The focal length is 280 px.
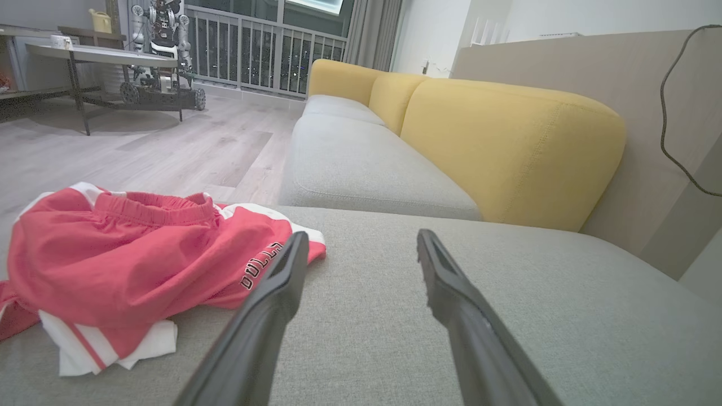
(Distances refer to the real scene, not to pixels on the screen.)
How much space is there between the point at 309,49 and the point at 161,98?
199.9cm

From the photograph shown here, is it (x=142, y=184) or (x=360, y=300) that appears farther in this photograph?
(x=142, y=184)

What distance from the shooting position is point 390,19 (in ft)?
11.064

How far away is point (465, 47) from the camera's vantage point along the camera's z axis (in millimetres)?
1735

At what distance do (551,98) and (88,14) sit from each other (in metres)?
3.768

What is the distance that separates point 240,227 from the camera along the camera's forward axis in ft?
0.927

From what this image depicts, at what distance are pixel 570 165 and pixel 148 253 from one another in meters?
0.899

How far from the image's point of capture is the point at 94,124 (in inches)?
70.02

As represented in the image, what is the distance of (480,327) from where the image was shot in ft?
0.216

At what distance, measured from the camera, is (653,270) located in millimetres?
561

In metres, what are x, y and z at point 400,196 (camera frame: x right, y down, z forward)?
(0.104, -0.049, 0.734)

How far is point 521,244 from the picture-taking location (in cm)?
51.7

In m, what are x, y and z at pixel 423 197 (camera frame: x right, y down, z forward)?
(0.171, -0.049, 0.758)

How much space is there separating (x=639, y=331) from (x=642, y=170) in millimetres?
589

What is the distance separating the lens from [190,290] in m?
0.231

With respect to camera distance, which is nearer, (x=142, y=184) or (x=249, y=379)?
(x=249, y=379)

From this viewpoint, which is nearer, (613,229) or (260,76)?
(613,229)
